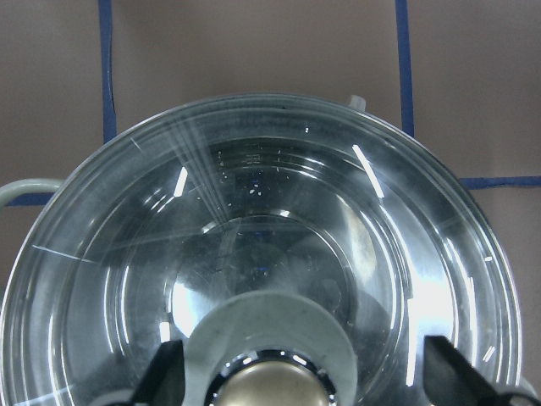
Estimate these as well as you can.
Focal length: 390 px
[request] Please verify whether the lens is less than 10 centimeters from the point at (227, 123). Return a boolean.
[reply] False
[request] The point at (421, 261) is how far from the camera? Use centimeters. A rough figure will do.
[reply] Looking through the camera, the point at (421, 261) is about 22 centimeters away.
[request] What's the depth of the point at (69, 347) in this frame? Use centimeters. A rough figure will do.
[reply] In camera coordinates, the point at (69, 347) has a depth of 19 centimeters.
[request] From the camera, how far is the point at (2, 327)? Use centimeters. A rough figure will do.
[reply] The distance between the lens and the point at (2, 327) is 17 centimeters.
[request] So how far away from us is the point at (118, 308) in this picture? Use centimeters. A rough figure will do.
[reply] The point at (118, 308) is at a depth of 22 centimeters.
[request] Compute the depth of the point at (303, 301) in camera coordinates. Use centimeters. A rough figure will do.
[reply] The distance between the camera and the point at (303, 301) comes out to 16 centimeters.
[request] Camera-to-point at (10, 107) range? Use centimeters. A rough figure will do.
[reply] By my estimate, the point at (10, 107) is 32 centimeters from the camera.
